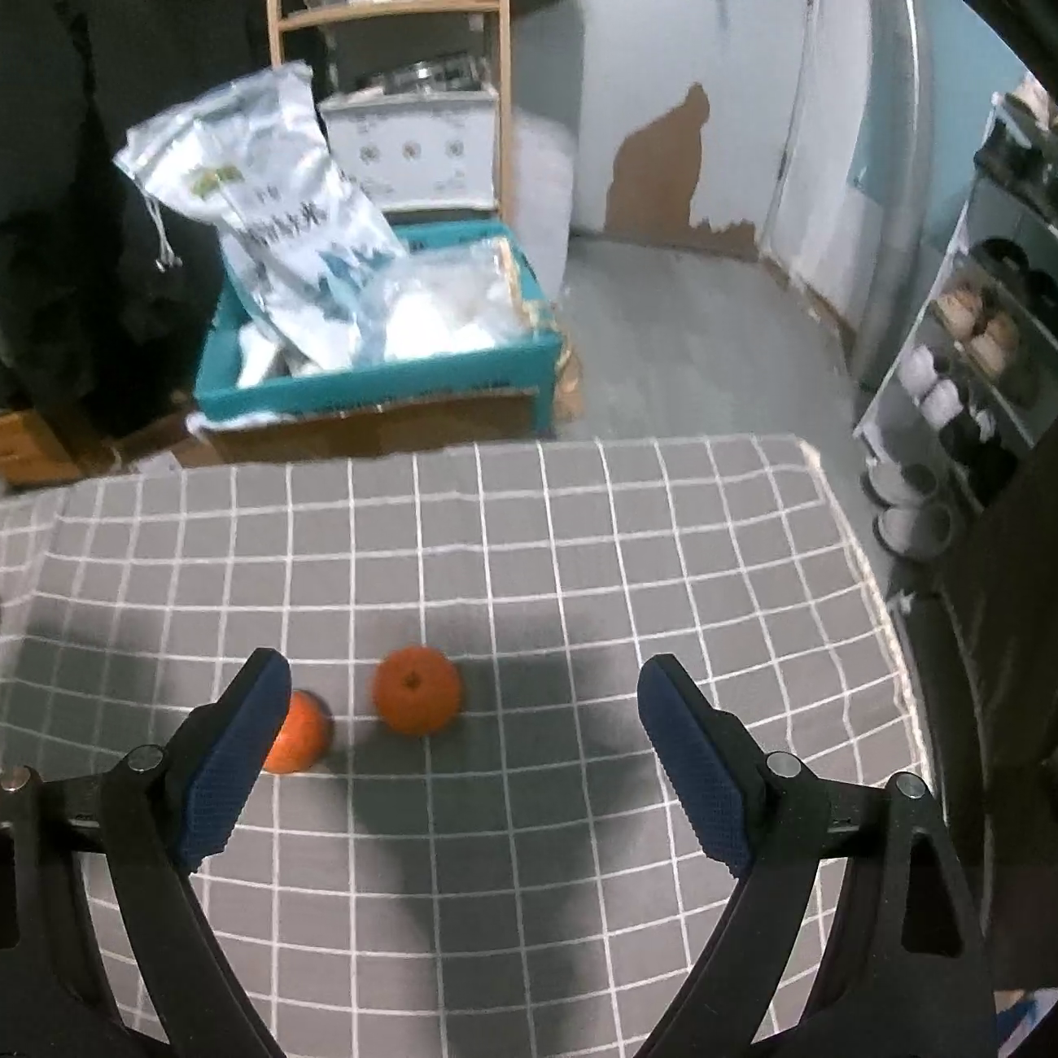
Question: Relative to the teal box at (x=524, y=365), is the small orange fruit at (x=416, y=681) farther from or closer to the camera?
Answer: closer

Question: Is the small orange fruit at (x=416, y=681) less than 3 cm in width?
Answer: No.

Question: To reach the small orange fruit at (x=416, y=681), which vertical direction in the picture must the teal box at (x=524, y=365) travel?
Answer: down

